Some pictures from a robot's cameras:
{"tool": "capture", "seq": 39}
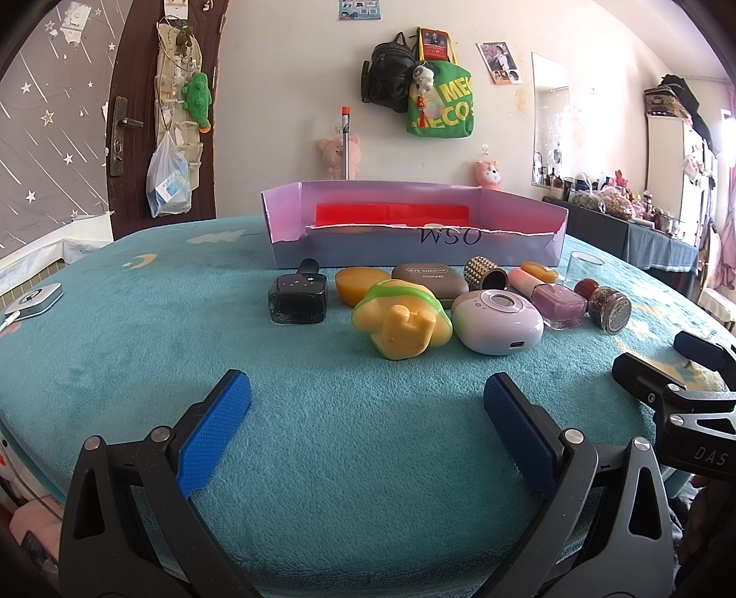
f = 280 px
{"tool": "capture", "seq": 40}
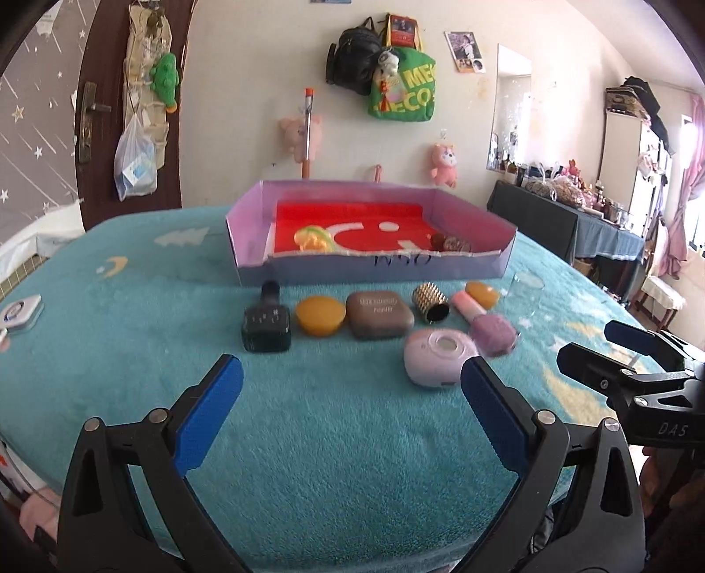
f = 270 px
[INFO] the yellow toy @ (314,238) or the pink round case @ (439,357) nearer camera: The pink round case.
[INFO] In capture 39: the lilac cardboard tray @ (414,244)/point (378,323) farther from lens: The lilac cardboard tray @ (414,244).
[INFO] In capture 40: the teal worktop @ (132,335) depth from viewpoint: 16.7 cm.
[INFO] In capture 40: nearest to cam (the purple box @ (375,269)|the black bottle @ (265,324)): The black bottle.
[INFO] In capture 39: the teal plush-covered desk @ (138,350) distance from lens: 12.5 cm.
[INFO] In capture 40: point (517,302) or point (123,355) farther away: Point (517,302).
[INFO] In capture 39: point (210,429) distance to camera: 7.3 cm.
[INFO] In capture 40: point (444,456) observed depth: 11.6 cm.
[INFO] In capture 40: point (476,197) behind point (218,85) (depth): 51.1 cm.
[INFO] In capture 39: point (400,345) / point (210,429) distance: 8.3 cm.
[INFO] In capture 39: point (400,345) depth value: 12.2 cm.
